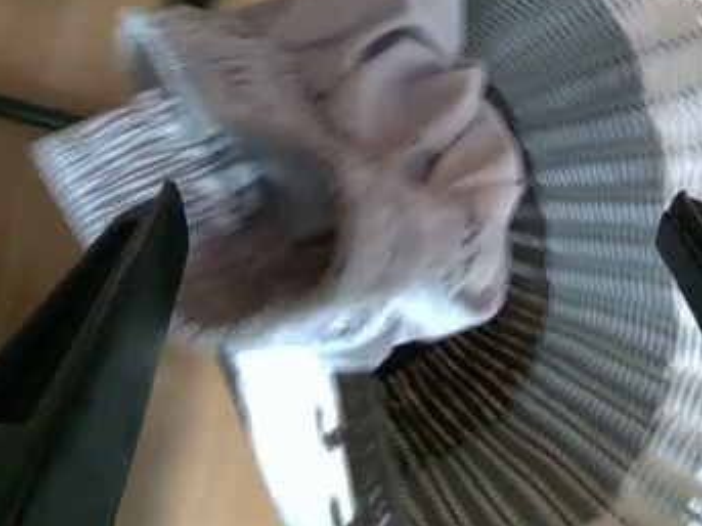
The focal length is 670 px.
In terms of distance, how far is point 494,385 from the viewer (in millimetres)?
645

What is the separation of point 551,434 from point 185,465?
0.366 meters

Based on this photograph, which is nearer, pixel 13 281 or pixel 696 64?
pixel 696 64

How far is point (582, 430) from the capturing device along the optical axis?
56.4cm

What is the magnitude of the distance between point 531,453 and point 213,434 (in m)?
0.315

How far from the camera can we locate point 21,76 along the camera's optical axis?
0.581 m

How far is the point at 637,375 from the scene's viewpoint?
0.526 m

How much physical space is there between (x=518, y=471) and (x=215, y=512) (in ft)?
1.061

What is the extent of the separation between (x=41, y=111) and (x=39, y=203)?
0.083 m

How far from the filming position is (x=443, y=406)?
660 mm

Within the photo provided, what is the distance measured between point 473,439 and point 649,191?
285mm

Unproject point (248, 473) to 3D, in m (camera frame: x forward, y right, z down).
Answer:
(0.705, -0.106, 0.220)

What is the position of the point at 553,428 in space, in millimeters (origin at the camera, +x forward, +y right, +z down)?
(587, 181, 147)

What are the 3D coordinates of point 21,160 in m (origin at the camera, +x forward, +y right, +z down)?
(0.599, -0.294, -0.092)

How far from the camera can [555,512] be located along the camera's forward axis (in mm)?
541

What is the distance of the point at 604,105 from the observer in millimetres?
488

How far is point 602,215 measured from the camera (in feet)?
1.737

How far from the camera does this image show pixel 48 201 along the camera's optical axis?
2.002ft

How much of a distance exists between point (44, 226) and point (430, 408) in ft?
1.321
